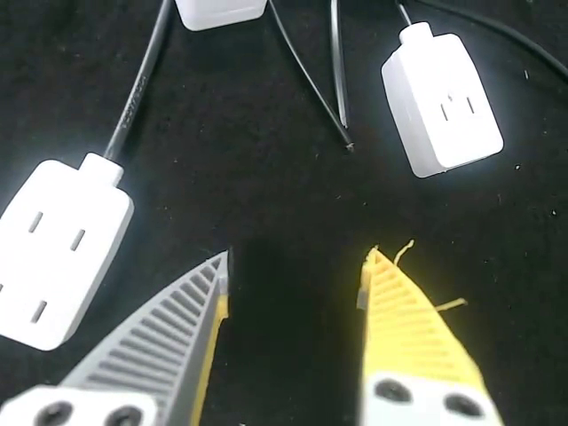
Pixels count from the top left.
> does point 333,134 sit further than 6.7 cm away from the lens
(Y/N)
Y.
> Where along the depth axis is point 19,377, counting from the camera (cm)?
Its depth is about 12.7 cm.
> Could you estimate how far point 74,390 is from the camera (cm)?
Around 7.2 cm.
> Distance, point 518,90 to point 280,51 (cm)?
11.0 cm
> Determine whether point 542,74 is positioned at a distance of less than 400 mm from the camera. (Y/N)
Y.
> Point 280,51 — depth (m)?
Roughly 0.153 m.
